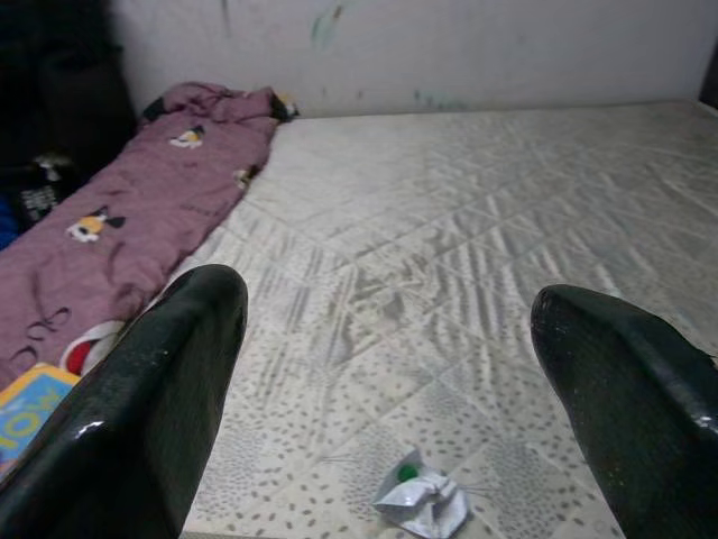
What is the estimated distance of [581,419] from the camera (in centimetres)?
8.4

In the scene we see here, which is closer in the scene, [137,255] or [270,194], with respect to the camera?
[137,255]

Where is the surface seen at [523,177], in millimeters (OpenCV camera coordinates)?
(363, -206, 1016)

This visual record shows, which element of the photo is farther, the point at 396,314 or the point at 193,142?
the point at 193,142

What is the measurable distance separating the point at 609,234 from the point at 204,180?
2.851 feet

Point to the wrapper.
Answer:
(421,503)

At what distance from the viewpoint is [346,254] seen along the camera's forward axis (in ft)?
2.67

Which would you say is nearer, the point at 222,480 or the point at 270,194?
the point at 222,480

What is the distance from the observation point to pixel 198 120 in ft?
4.48

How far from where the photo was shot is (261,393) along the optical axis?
1.874ft

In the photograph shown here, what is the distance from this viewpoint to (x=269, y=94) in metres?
1.40

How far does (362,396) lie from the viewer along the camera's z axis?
0.55 m

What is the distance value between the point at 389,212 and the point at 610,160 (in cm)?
56.1

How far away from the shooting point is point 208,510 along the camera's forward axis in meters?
0.46

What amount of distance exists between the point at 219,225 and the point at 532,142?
2.680 ft

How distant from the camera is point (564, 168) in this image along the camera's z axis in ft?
3.41

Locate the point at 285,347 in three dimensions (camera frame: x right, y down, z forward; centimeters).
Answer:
(-10.4, 10.7, 63.3)

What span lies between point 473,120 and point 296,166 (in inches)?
22.13
